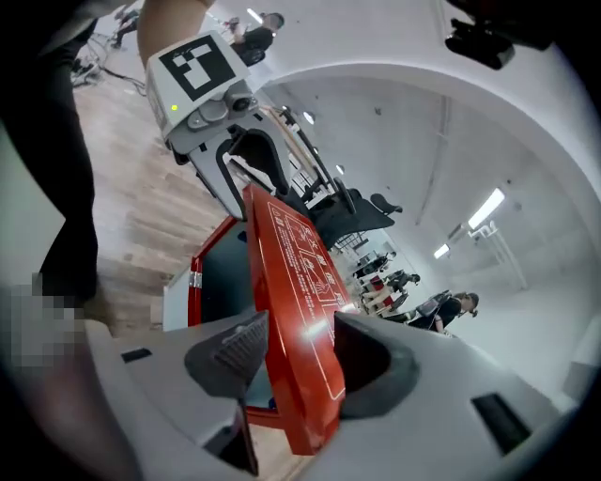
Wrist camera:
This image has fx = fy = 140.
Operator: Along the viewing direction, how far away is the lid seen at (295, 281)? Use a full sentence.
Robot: The lid seen at (295, 281) has a depth from the camera of 168 millimetres.
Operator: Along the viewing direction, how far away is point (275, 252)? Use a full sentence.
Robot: Point (275, 252) has a depth from the camera of 176 millimetres.
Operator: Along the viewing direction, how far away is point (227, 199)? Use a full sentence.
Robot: Point (227, 199) has a depth from the camera of 140 millimetres.
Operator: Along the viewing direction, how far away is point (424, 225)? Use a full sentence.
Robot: Point (424, 225) has a depth from the camera of 4342 millimetres.
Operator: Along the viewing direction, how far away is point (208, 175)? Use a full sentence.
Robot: Point (208, 175) has a depth from the camera of 125 millimetres.
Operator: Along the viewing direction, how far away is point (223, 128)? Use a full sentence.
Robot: Point (223, 128) has a depth from the camera of 119 millimetres.
